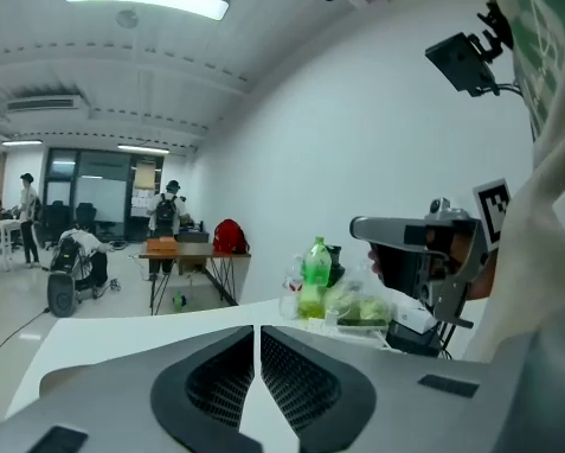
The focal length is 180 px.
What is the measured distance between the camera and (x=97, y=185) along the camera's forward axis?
9.293ft

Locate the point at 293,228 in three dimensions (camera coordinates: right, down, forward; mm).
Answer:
(76, 12, 1286)

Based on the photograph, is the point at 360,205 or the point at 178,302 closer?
the point at 360,205

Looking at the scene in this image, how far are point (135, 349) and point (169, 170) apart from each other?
15.246ft

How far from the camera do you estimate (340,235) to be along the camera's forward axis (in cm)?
98.7

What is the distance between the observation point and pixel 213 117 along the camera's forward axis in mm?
2947

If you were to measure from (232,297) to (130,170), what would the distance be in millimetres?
3920

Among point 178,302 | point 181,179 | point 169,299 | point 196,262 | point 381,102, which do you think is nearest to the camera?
point 381,102

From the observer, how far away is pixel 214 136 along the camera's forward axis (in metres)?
2.956

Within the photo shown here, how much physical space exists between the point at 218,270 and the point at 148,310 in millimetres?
1056

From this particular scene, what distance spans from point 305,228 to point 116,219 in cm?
451.4

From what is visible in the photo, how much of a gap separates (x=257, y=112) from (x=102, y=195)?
401.5 centimetres

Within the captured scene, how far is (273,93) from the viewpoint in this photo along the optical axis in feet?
5.303

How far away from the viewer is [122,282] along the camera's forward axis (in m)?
1.789

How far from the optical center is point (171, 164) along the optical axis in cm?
386.2

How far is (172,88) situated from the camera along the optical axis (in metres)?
1.985

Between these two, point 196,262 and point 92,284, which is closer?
point 92,284

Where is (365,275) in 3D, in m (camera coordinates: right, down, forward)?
(0.280, 0.160, 0.572)

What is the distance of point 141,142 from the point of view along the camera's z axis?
3319 millimetres

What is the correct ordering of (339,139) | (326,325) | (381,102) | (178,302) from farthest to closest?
1. (178,302)
2. (339,139)
3. (381,102)
4. (326,325)

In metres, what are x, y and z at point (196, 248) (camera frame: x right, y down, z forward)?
(-0.848, 0.210, 1.629)

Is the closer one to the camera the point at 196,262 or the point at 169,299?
the point at 169,299

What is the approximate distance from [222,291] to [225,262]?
1.360ft
